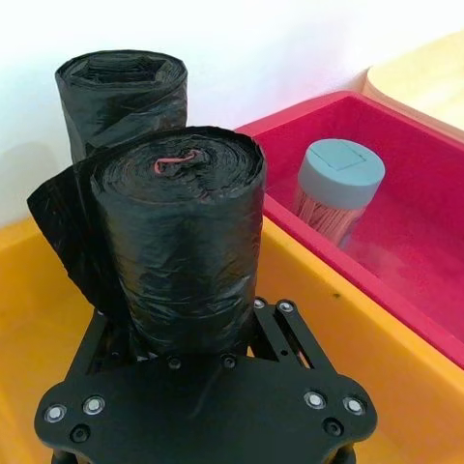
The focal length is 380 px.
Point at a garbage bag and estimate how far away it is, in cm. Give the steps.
Pixel: (120, 96)
Opposite edges: (63, 111), (185, 86)
Size in pixels = sqrt((185 - 63)^2 + (111 - 86)^2) = 125 px
Real size ≈ 4.4 cm
Distance from the camera = focal length * real size / size in pixels = 380 * 4.4 / 125 = 13.4 cm
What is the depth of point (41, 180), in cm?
19.4
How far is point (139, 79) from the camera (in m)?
0.137
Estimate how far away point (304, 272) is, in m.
0.199
